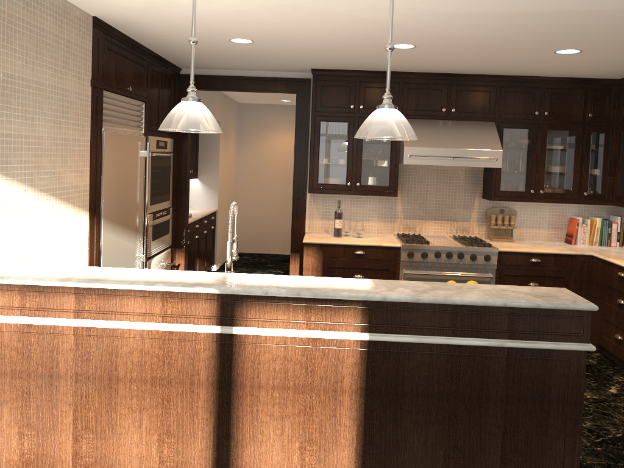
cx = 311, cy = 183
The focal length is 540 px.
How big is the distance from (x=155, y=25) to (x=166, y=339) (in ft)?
7.54

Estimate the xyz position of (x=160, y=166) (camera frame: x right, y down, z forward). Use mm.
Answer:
(-1455, -158, 5168)

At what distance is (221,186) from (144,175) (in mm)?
3266

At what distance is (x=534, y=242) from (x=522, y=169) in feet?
2.69

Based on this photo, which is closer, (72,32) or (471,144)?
(72,32)

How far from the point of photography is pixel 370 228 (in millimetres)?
5755

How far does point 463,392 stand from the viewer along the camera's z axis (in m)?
2.47

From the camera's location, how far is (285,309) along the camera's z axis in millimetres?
2478

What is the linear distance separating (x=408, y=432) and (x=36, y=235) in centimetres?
223

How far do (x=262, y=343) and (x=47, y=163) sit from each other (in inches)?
65.9

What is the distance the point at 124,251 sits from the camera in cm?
434

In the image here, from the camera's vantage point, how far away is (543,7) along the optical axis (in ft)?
9.90

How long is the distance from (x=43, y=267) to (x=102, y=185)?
1239 millimetres

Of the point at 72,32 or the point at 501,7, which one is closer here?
the point at 501,7

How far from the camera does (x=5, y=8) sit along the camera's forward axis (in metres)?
2.65

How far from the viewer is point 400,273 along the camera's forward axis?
5.14 metres

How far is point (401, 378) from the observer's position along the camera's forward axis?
8.12ft

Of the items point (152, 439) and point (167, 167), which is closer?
point (152, 439)

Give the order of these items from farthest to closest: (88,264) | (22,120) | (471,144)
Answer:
(471,144)
(88,264)
(22,120)

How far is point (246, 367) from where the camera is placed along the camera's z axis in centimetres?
250

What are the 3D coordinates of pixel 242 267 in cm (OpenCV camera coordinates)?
(-104, 128, 812)

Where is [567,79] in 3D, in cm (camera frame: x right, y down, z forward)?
(253, -103, 532)

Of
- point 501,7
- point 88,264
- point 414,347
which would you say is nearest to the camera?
point 414,347
